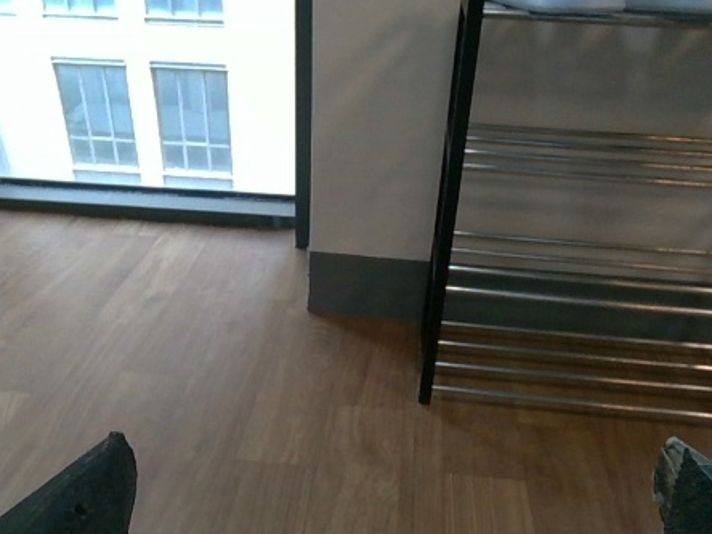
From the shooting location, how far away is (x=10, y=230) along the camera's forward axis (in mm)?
1367

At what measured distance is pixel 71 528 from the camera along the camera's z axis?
75mm

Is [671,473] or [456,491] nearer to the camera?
[671,473]

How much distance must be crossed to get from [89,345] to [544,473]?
0.701 m

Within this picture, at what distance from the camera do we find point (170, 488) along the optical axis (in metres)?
0.739

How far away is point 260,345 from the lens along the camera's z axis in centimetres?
100.2

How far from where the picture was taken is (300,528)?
691 millimetres

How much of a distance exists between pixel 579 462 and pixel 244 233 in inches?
33.10

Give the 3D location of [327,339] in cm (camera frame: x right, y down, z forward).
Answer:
(-4.5, 11.6, 101.9)

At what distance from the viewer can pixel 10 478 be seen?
2.433 feet

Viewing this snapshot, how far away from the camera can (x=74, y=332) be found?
102.0 cm

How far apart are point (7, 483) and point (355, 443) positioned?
1.406 ft

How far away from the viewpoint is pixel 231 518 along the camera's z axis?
0.704 m

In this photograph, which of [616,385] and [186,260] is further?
[186,260]

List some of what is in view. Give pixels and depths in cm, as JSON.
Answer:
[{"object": "pale-blue slides", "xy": [584, 0], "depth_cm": 66.2}]

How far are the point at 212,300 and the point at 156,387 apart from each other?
250 millimetres

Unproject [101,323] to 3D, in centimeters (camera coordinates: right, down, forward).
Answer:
(-42.5, 9.4, 104.7)

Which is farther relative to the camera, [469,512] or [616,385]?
[616,385]
